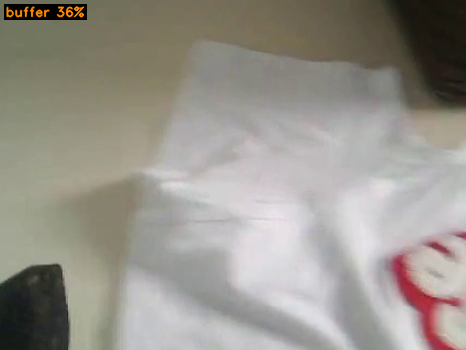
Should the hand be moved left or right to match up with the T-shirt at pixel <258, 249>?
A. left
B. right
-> A
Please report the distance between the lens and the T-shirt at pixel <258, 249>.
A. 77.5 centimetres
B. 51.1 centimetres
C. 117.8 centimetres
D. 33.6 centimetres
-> D
